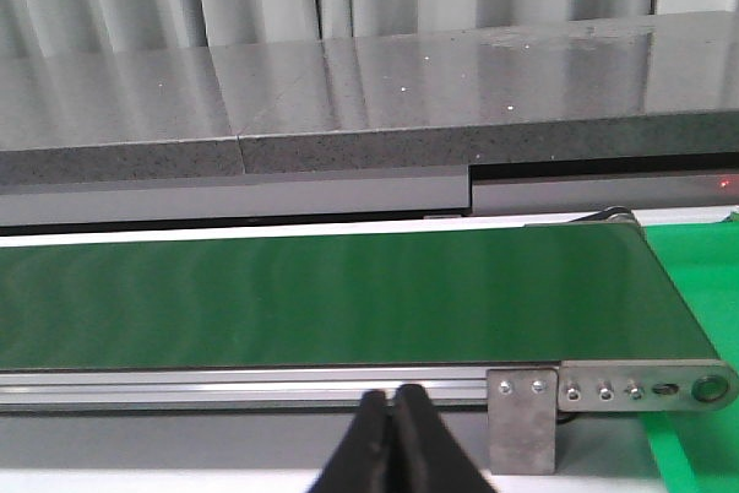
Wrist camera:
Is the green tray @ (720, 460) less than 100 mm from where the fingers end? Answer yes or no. No.
